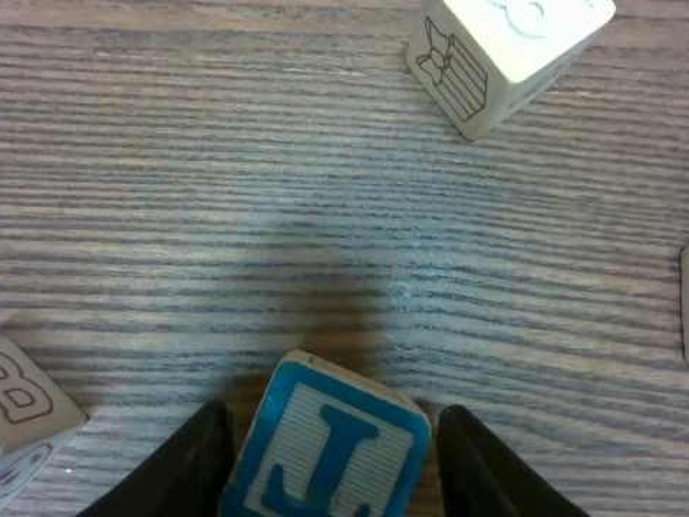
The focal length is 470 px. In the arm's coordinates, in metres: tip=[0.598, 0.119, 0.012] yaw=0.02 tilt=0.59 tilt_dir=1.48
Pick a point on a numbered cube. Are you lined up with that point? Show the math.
Numbered cube: at (330, 458)
Where the gripper would land: (346, 427)
Offset right in the image ≈ -0.004 m
Offset up in the image ≈ -0.003 m
Image right, in the arm's axes = (cos(yaw), sin(yaw)) = (cos(0.02), sin(0.02)) = (1.000, 0.020)
Image up, in the arm's axes = (-sin(yaw), cos(yaw)) = (-0.020, 1.000)
Move = offset right × image right + offset up × image up = -0.004 × (1.000, 0.020) + (-0.003) × (-0.020, 1.000) = (-0.004, -0.003) m
New position = tip + move = (0.598, 0.119) + (-0.004, -0.003) = (0.594, 0.116) m
Distance to move = √((-0.004)² + (-0.003)²) = 0.005 m
Lined up (within 0.02 m)? 0.005 < 0.02, so yes
